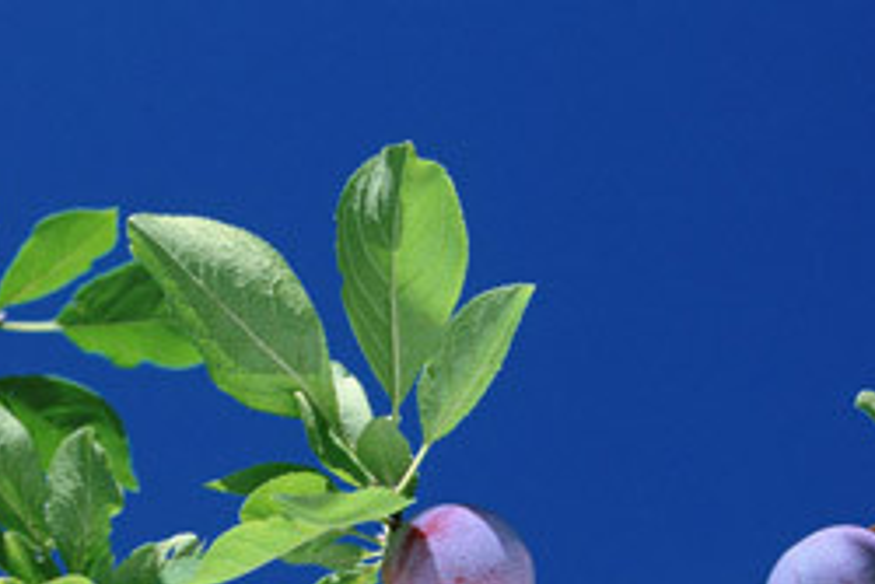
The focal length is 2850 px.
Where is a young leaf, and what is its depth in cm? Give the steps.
Location: (400, 260)
Endpoints: (397, 407), (400, 145)
Apparent size = √((400 - 397)² + (407 - 145)²) = 262 px
Physical size ≈ 6.2 cm
Depth = focal length · physical size / apparent size = 2850 · 6.2 / 262 = 67.4 cm
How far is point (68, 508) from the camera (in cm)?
69.6
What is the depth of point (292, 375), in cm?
68.4
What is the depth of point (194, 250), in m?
0.67
